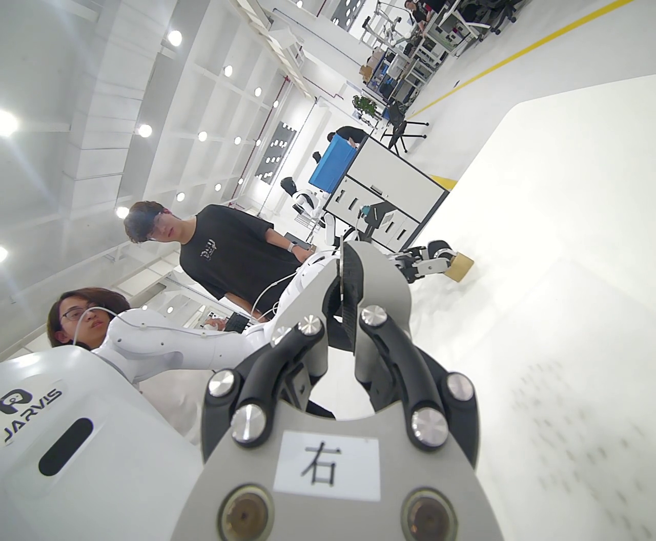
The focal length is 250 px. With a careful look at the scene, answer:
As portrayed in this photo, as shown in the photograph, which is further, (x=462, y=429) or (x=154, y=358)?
(x=154, y=358)

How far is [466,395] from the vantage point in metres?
0.067

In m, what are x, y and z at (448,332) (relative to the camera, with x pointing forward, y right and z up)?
(0.374, 0.183, -0.110)

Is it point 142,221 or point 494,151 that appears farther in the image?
point 142,221

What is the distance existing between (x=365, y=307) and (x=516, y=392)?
0.251 meters

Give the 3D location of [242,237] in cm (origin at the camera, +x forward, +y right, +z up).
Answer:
(116.7, -40.6, 10.5)

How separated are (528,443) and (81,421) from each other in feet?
1.626

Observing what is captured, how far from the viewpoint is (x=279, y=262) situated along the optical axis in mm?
1188

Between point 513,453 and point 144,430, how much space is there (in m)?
0.446

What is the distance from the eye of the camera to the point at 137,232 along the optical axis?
103.6 centimetres

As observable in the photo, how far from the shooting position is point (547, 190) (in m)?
0.330

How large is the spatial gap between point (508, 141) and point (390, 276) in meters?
0.548

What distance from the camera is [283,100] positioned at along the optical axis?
18.210 feet

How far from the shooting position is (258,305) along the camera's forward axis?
1186mm

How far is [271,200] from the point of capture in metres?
5.591

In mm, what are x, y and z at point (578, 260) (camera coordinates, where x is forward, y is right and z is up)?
(247, 261, 0)

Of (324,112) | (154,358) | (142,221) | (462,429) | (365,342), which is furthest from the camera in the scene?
(324,112)

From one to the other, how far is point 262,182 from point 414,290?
5840 millimetres

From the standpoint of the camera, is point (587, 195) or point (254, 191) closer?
point (587, 195)

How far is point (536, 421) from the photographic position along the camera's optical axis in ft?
0.687

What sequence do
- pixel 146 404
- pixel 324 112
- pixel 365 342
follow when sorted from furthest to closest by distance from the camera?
pixel 324 112 > pixel 146 404 > pixel 365 342

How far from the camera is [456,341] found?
0.350 m

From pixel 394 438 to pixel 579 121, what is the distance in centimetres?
50.4
